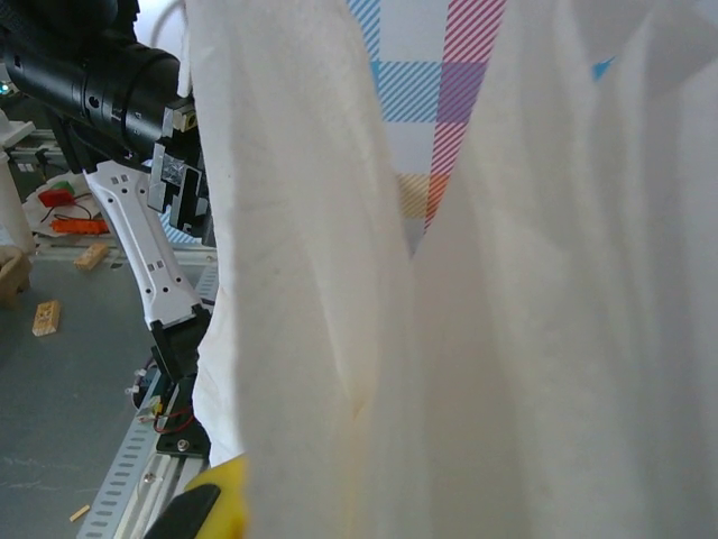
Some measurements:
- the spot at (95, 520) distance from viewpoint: 0.49 meters
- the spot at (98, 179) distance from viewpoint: 0.48 meters
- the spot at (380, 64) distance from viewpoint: 0.60 meters
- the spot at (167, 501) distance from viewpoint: 0.50 meters
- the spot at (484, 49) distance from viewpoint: 0.58 meters
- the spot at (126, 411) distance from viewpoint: 0.59 meters
